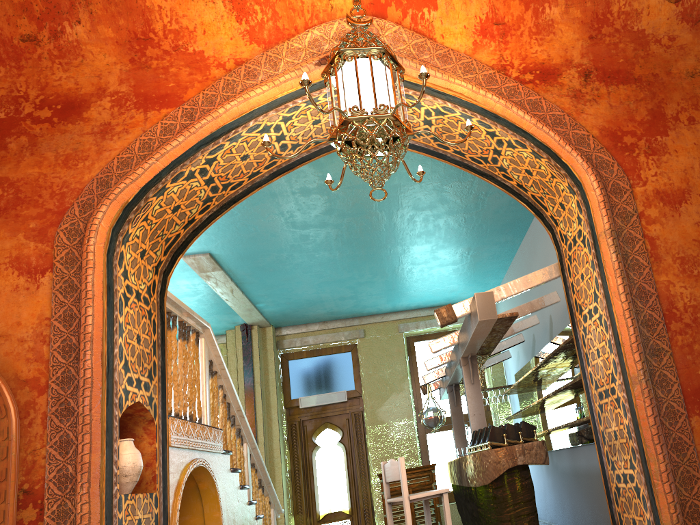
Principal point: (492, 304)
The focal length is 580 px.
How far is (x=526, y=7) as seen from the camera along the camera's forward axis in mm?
4878

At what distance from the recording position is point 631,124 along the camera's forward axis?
4925mm

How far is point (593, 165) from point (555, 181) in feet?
1.51

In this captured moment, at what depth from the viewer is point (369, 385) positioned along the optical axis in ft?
38.3

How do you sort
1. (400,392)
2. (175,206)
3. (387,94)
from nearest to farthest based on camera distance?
(387,94) < (175,206) < (400,392)

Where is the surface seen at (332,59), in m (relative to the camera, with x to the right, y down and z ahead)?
(-0.97, -1.47, 3.50)

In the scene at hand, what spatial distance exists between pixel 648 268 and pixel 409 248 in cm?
501

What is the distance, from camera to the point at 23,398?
12.1 ft

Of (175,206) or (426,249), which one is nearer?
(175,206)

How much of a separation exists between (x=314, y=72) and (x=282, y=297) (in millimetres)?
6078

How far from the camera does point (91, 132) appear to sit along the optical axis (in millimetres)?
4248

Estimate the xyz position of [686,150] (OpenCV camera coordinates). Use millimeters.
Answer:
(1639, -1305, 4928)

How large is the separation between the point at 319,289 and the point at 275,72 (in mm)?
5753

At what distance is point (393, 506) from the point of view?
1057 cm

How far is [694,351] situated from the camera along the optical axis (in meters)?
4.42

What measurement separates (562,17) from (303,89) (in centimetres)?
224

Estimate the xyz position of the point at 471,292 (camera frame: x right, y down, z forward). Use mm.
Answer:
(-388, -228, 11733)

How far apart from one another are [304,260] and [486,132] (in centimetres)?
449

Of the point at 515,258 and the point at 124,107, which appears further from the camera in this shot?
the point at 515,258

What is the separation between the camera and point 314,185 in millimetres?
6553

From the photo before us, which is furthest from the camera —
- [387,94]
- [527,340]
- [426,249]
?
[527,340]

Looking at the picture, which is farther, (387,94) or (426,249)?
(426,249)

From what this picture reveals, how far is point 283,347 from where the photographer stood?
11584mm
